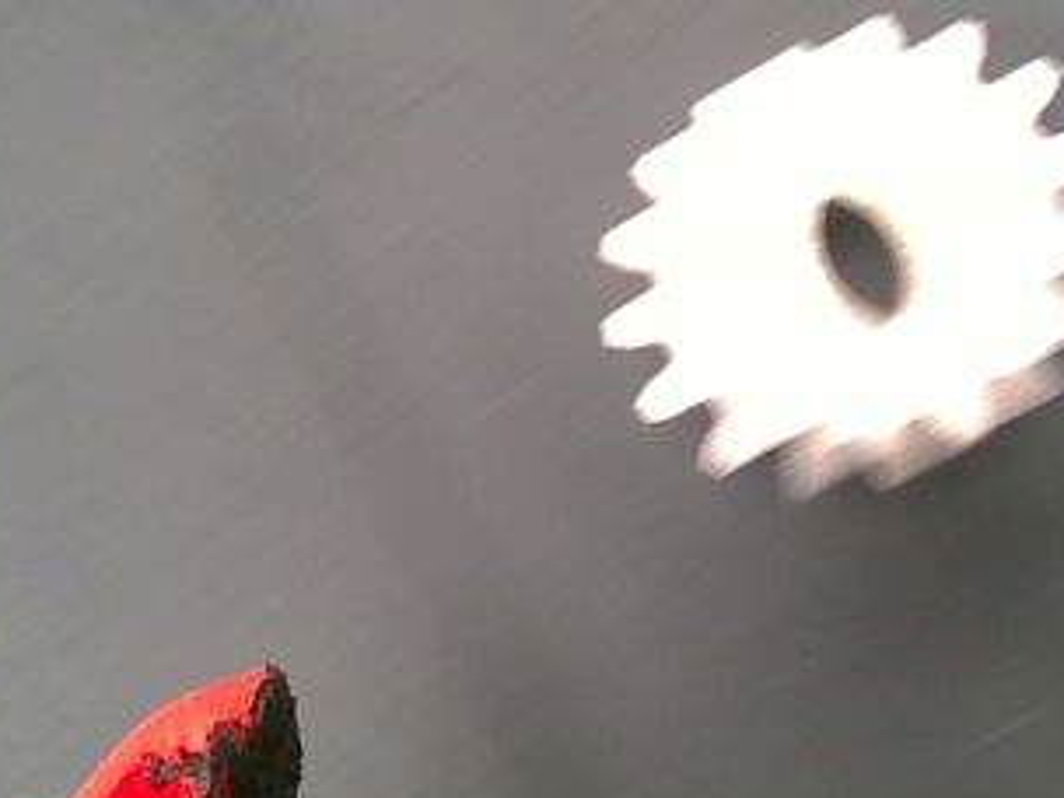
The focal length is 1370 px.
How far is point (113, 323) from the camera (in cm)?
15.8
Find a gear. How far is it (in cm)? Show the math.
Position in the image: (873, 127)
Opposite edges: (757, 68), (971, 441)
Size in the image = √((971 − 757)² + (441 − 68)²) = 430 px
Physical size ≈ 4.0 cm
Depth = focal length × physical size / size in the image = 1370 × 4.0 / 430 = 12.7 cm
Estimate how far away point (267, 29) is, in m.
0.158
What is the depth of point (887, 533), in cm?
14.8
